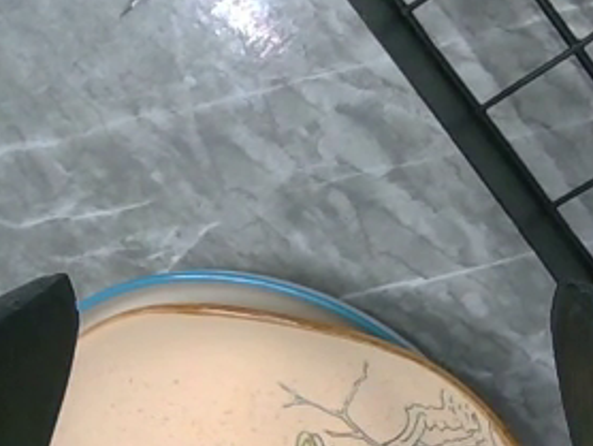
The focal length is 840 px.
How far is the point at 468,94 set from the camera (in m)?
0.24

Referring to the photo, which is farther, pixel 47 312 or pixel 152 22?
pixel 152 22

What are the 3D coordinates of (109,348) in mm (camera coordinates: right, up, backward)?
(-63, -42, -289)

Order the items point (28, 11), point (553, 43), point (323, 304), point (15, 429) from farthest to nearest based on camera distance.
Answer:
point (28, 11)
point (323, 304)
point (553, 43)
point (15, 429)

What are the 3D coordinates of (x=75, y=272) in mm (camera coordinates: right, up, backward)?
(-83, -18, -323)

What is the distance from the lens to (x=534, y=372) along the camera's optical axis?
0.929 ft

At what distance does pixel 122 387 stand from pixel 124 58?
0.12m

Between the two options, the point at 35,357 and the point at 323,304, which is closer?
the point at 35,357

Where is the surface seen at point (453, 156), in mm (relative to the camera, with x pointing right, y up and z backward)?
(51, 22, -270)

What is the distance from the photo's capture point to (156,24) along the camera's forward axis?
0.29 meters

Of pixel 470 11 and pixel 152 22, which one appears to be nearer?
pixel 470 11

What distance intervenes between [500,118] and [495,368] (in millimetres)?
86

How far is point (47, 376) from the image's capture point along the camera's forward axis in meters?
0.14

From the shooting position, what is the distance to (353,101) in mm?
275

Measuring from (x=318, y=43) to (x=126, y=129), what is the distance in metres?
0.08

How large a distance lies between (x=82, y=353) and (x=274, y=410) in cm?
6.8

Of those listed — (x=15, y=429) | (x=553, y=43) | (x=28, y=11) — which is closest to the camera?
(x=15, y=429)

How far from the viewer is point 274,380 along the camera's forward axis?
0.936ft

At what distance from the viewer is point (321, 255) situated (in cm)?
29.3

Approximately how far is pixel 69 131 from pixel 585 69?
18.0 centimetres

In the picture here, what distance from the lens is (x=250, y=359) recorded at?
0.925ft

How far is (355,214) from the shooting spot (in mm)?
286

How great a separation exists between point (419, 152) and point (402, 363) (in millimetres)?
68
